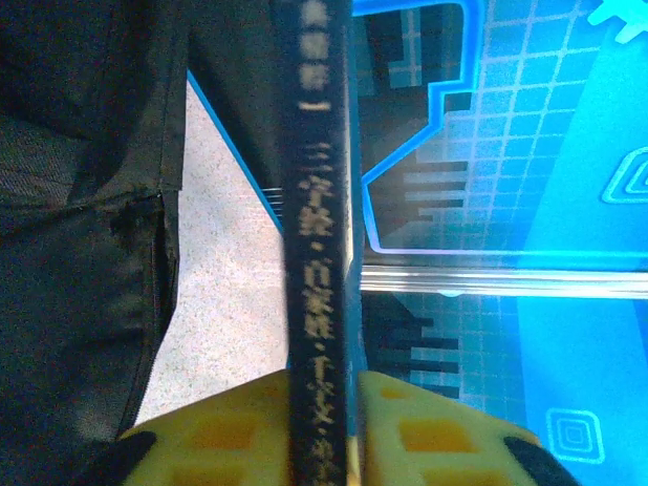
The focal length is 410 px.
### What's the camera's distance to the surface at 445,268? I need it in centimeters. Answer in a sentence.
The surface at 445,268 sits 79.0 cm from the camera.

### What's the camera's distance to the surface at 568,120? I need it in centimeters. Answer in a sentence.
The surface at 568,120 sits 45.6 cm from the camera.

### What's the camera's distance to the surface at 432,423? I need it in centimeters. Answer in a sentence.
The surface at 432,423 sits 7.0 cm from the camera.

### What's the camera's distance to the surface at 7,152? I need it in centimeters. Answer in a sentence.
The surface at 7,152 sits 16.1 cm from the camera.

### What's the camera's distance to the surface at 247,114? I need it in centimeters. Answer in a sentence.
The surface at 247,114 sits 50.8 cm from the camera.

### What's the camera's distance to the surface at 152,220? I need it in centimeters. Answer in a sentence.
The surface at 152,220 sits 27.3 cm from the camera.

